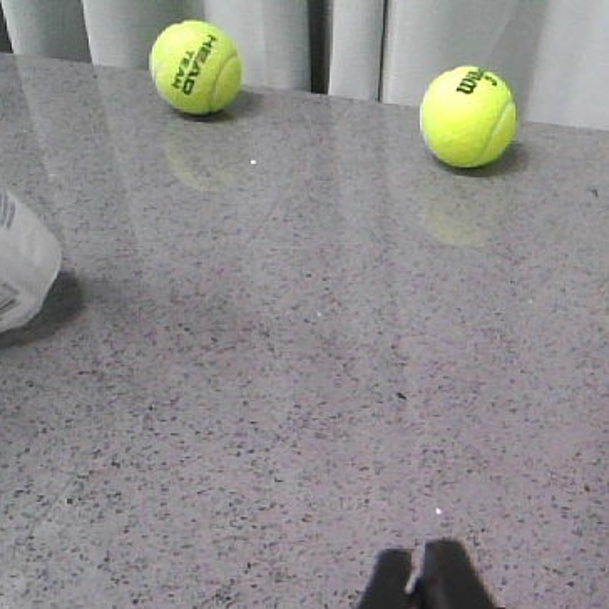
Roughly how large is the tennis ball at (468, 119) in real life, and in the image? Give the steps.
Real size ~ 6.7 cm
Endpoints: (468, 66), (468, 166)
Apparent size = 166 - 66 = 100 px
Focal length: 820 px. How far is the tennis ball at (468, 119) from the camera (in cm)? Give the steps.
Depth = focal length * real size / apparent size = 820 * 6.7 / 100 = 54.9 cm
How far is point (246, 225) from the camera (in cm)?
52.0
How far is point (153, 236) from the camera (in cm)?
50.2
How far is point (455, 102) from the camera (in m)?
0.56
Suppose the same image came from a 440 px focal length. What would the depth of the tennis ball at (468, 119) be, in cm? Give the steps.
Depth = focal length * real size / apparent size = 440 * 6.7 / 100 = 29.5 cm
